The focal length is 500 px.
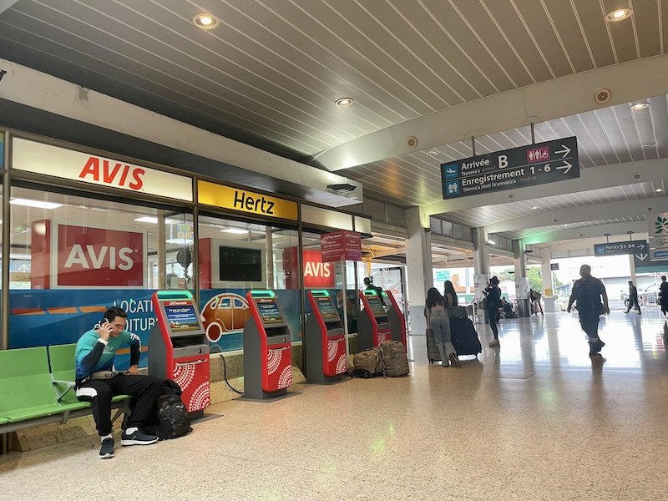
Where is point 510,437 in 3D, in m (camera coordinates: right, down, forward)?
(1.33, 1.41, 3.77)

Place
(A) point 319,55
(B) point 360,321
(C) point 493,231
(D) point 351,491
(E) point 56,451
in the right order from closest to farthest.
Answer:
1. (D) point 351,491
2. (E) point 56,451
3. (A) point 319,55
4. (B) point 360,321
5. (C) point 493,231

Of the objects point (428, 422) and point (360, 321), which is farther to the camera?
point (360, 321)

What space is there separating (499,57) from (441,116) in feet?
4.91

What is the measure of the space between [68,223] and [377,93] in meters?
3.69

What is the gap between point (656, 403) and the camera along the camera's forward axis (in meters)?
4.62

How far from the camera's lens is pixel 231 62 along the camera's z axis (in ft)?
16.3

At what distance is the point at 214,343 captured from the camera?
20.9ft

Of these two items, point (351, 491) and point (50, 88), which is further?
point (50, 88)

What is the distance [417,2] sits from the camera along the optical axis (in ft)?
13.7

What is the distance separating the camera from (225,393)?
604 cm

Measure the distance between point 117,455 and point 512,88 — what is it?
18.6 feet

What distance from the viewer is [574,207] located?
1541 centimetres

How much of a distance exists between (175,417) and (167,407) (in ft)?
0.38

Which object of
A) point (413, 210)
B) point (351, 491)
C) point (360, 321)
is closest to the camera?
point (351, 491)

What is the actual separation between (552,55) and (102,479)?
5571mm

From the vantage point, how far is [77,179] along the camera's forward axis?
4.84 metres

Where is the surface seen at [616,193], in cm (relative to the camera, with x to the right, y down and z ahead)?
(771, -156, 1363)

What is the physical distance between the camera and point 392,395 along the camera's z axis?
5.69m

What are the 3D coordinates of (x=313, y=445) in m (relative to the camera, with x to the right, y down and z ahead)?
(-0.16, 1.50, 3.85)

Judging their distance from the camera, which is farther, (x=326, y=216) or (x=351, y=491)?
(x=326, y=216)

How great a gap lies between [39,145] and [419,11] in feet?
11.9

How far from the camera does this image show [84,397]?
400 centimetres
